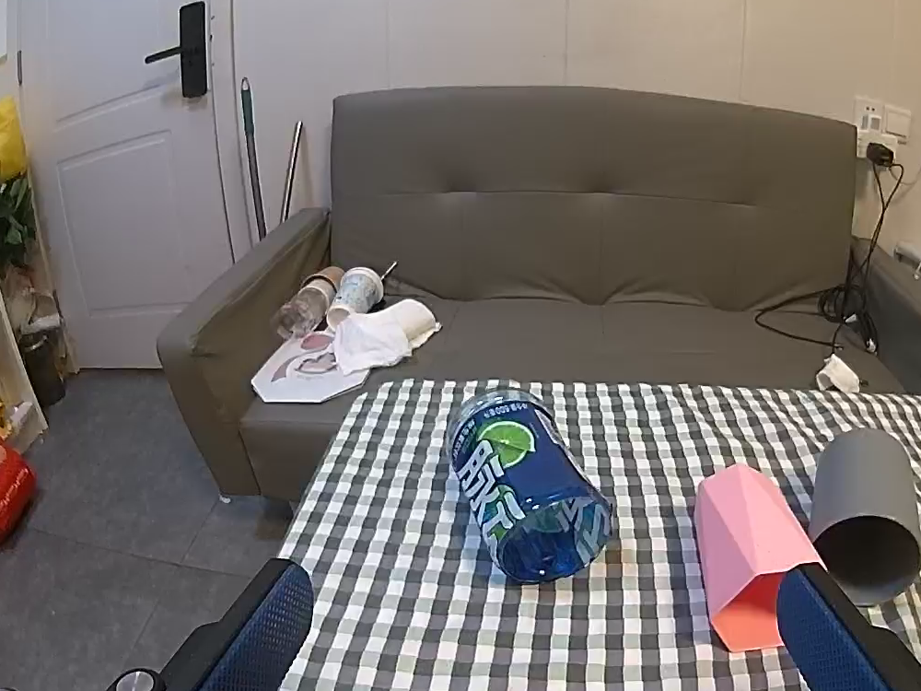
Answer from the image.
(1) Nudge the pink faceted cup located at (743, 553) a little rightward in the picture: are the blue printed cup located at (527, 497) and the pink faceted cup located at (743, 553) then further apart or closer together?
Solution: further apart
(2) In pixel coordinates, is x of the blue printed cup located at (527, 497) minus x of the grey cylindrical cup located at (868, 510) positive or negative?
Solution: negative
